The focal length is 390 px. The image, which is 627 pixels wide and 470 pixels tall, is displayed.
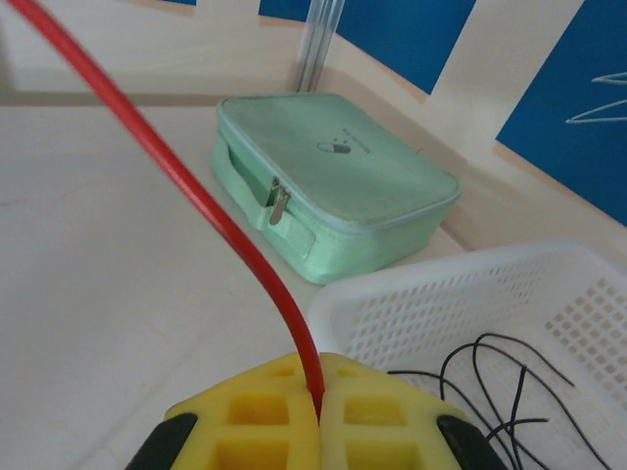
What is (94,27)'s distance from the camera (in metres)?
0.532

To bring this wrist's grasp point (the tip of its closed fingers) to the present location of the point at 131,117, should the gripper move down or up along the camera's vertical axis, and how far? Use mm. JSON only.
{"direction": "up", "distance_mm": 52}

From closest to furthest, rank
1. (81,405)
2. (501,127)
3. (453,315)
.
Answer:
(81,405), (453,315), (501,127)

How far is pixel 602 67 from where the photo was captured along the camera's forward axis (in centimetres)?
40.0

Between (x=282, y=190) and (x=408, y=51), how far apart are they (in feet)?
1.214

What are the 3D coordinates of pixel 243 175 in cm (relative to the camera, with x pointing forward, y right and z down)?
(40.9, -7.2, -6.3)

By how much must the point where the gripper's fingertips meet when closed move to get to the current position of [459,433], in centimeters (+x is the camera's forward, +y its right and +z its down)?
(-3.5, 2.2, -0.3)

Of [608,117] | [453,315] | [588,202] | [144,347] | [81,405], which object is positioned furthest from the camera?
[588,202]

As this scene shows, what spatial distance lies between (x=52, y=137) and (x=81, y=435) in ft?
1.197

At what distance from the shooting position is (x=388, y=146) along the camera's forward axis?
479mm

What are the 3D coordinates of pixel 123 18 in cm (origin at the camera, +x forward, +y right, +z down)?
(54.3, -26.8, -30.9)

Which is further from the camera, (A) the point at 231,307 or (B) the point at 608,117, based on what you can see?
(B) the point at 608,117

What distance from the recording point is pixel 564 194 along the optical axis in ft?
1.478

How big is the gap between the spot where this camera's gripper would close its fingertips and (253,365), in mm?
233

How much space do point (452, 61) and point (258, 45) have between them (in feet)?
1.111

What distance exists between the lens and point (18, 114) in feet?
1.555

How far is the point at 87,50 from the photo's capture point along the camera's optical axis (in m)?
0.547

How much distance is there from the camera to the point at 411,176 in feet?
1.438

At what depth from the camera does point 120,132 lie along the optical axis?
1.651 feet

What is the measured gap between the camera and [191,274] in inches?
14.28

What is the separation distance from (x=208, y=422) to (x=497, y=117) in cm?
53.9

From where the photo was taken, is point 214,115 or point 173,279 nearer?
point 173,279

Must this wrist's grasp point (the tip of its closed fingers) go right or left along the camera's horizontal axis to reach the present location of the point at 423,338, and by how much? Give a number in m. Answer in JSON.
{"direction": "right", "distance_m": 0.097}

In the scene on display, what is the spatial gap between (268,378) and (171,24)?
0.648 metres

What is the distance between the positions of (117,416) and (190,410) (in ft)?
0.783

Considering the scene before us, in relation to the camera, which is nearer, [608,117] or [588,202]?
[608,117]

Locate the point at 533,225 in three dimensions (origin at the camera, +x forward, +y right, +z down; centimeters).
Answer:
(48.6, 28.2, -1.2)
